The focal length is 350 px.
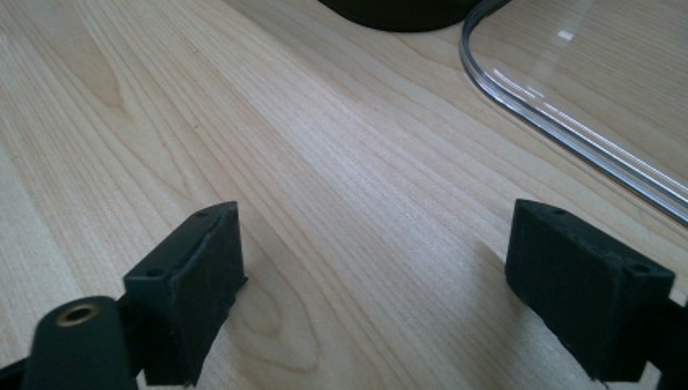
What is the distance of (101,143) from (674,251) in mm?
190

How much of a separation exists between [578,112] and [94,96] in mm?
185

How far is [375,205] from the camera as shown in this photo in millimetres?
114

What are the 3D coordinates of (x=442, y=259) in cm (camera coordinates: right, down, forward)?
(2.9, 1.9, 10.5)

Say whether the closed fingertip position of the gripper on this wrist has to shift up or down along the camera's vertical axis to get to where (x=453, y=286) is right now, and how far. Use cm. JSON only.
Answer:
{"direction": "down", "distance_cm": 2.0}

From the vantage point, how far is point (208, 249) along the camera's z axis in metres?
0.07

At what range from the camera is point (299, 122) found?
0.13 m

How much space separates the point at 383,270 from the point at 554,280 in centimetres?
4.4

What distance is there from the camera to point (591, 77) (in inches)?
5.50

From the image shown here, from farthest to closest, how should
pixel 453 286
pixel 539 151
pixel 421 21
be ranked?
pixel 421 21 > pixel 539 151 > pixel 453 286

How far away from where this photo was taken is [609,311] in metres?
0.06

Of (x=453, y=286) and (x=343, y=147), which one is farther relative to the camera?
(x=343, y=147)

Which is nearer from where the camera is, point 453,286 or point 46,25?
point 453,286

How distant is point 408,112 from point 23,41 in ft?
0.56

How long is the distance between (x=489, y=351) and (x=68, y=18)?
0.711 ft

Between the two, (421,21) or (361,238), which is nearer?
(361,238)

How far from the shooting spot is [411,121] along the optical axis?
0.13 meters

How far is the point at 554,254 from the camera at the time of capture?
2.87 inches

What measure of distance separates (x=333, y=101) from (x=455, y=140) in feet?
0.16

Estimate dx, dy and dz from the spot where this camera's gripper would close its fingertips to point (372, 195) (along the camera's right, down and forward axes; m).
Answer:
(0.001, -0.006, 0.003)

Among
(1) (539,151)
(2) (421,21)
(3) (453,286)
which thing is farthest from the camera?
(2) (421,21)

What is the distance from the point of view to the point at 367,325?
0.10m

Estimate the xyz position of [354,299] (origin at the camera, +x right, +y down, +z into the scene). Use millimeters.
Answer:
(3, 30, 99)

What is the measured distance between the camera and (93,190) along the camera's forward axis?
0.12 meters

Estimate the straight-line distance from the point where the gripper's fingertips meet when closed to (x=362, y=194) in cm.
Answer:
0.8

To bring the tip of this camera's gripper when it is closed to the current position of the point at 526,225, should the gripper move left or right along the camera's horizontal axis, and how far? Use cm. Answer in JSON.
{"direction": "right", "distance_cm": 3.3}

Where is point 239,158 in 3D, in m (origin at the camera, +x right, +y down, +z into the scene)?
(-0.036, -0.013, 0.123)
